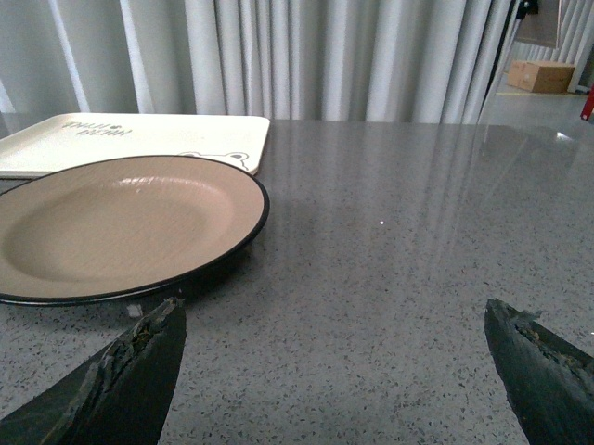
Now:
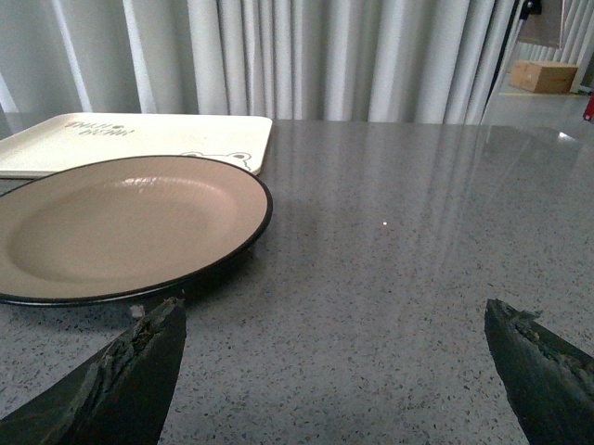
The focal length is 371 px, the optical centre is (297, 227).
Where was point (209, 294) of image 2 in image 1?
[206, 293]
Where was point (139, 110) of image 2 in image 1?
[137, 111]
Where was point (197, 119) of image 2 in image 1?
[194, 119]
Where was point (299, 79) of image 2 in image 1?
[296, 79]
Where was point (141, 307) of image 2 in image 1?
[138, 306]
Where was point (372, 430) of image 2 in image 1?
[368, 428]
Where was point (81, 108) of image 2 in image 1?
[78, 109]
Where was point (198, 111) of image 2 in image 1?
[195, 111]
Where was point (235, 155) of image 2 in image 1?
[232, 155]
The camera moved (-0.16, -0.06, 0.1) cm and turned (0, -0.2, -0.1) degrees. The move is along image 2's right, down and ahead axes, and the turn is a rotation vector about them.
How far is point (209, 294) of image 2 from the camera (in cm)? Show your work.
Same point in image 1: (206, 293)
Lens distortion: small
Without the rotation = (206, 293) rotated by (0, 0.2, 0.1) degrees = (207, 293)
Shift in x = 207 − 209 = -2 px, too small to triangulate
Estimated depth ≈ 27.4 cm
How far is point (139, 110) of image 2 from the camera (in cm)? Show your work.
Same point in image 1: (137, 111)
Lens distortion: small
Without the rotation = (137, 111) rotated by (0, 0.2, 0.1) degrees = (139, 111)
Shift in y = 111 − 110 = 1 px, too small to triangulate
Estimated depth ≈ 75.4 cm
